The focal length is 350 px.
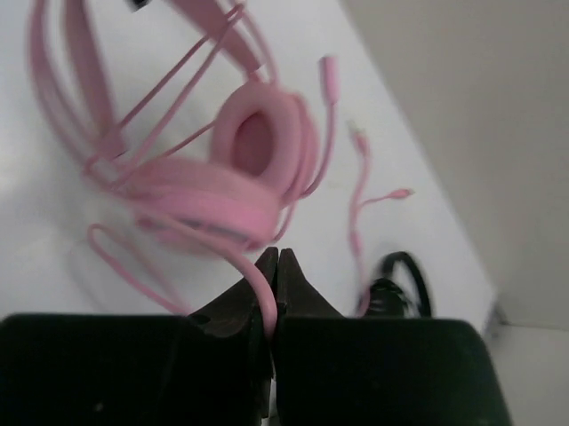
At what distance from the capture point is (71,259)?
32.3 cm

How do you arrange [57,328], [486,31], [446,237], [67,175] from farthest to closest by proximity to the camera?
1. [446,237]
2. [486,31]
3. [67,175]
4. [57,328]

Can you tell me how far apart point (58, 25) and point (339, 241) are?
16.76 inches

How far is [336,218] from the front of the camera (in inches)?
20.98

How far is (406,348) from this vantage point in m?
0.031

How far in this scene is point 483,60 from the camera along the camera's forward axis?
53.6 cm

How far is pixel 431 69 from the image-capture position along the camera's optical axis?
594 mm

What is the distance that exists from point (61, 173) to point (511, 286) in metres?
0.840

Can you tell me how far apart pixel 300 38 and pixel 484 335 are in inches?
28.13

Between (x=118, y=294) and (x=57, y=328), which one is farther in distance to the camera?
(x=118, y=294)

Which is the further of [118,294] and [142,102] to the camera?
[142,102]

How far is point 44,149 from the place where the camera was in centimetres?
32.4

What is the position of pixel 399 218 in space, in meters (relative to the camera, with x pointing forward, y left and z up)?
(0.624, -0.192, -0.015)

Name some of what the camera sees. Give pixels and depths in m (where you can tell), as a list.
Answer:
- pale wall (462,80): 0.572 m
- earcup (256,146)
- thin pink cable (252,277)

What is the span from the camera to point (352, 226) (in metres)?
0.548

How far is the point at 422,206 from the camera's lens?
672mm

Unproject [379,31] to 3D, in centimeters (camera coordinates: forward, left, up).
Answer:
(61.3, -15.4, 31.7)

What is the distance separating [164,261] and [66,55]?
23.0 cm
